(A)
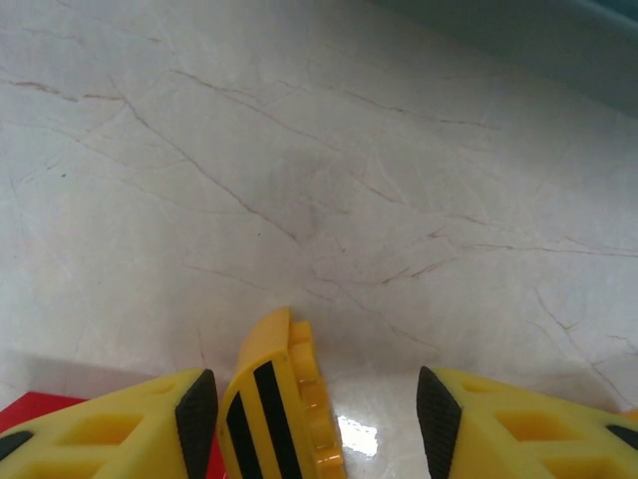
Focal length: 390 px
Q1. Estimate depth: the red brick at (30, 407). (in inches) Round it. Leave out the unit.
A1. 4

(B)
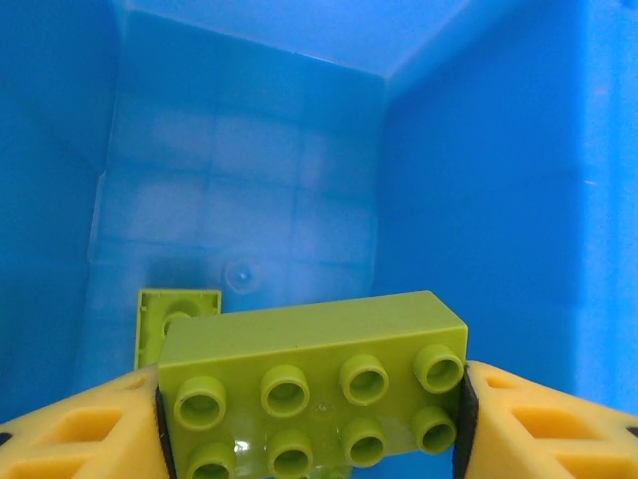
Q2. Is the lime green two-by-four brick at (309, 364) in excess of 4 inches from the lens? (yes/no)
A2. No.

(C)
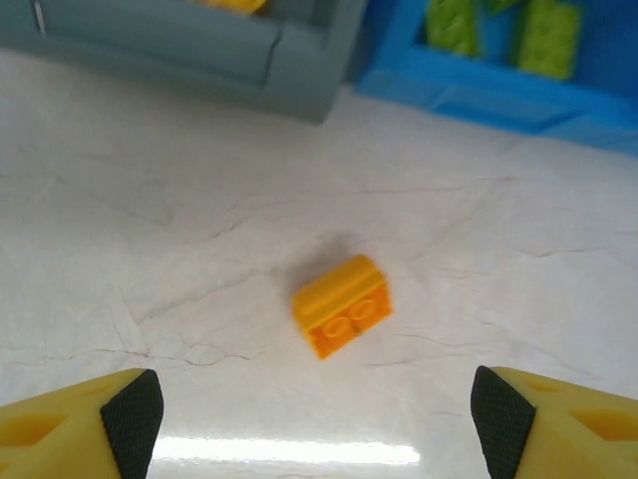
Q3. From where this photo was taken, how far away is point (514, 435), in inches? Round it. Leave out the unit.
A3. 3

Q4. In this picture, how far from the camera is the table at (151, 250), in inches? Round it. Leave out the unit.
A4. 8

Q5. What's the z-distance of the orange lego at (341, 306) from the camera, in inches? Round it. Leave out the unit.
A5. 7

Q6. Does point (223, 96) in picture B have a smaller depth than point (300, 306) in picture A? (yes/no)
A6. No.

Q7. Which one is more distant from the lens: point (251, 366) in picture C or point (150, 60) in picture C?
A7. point (251, 366) in picture C

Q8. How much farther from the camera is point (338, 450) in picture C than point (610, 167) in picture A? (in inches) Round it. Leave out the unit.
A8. 4

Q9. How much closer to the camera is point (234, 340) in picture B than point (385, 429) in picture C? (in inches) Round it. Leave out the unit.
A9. 6

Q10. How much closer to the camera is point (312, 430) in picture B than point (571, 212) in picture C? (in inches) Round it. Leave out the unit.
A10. 7

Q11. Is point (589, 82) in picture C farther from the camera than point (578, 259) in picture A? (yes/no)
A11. Yes.

